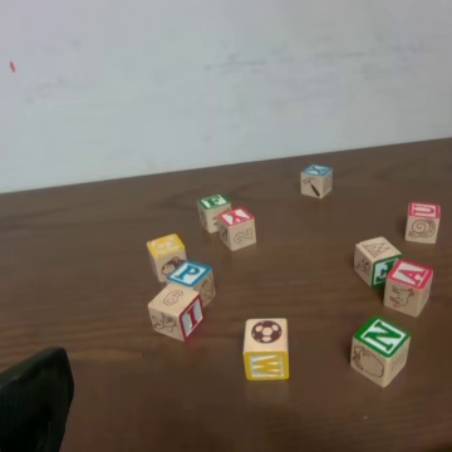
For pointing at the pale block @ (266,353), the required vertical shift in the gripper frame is down.
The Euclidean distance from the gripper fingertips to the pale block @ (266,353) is 18.2 cm.
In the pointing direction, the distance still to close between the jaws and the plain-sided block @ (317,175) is 40.2 cm.
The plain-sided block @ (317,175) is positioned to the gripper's right.
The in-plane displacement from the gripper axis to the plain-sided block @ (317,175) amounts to 6.2 cm to the right and 9.0 cm down.
